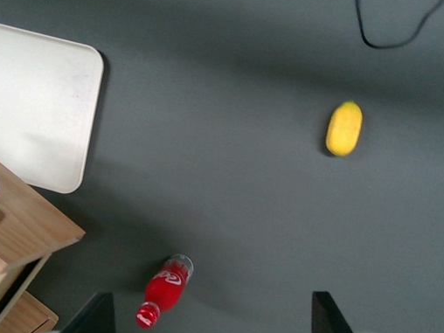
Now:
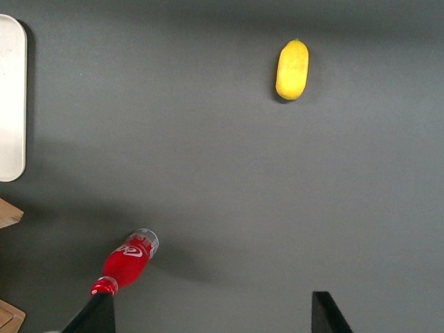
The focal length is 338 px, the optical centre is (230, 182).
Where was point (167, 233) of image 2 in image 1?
[202, 262]
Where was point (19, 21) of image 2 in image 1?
[99, 52]
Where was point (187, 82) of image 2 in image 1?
[243, 125]
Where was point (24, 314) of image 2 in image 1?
[57, 317]
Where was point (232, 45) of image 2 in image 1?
[290, 97]
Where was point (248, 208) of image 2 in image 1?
[283, 250]
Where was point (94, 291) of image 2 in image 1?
[140, 315]
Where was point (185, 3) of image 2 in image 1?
[252, 54]
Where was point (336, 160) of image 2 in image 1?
[374, 216]
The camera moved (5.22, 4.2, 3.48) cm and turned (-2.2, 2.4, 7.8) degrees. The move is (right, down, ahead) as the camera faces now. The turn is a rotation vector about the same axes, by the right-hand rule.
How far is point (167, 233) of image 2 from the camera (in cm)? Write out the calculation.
In image 1: (202, 262)
Lens distortion: small
Corrected for the turn = (202, 262) rotated by (2.2, -2.4, -7.8) degrees = (198, 253)
Parallax in x = 198 - 167 = 31 px
Pixels from centre = 198 - 230 = -32 px
Depth = (focal length · move right - pixels from centre · move ahead) / parallax = (338 · 5.22 - (-32) · 3.48) / 31 = (1764.36 - (-111.36)) / 31 = 1875.72 / 31 = 60.5 cm
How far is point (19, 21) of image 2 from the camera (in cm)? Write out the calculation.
In image 1: (99, 52)
Lens distortion: small
Corrected for the turn = (99, 52) rotated by (2.2, -2.4, -7.8) degrees = (62, 55)
Parallax in x = 62 - 19 = 43 px
Pixels from centre = 62 - 230 = -168 px
Depth = (focal length · move right - pixels from centre · move ahead) / parallax = (338 · 5.22 - (-168) · 3.48) / 43 = (1764.36 - (-584.64)) / 43 = 2349 / 43 = 54.6 cm
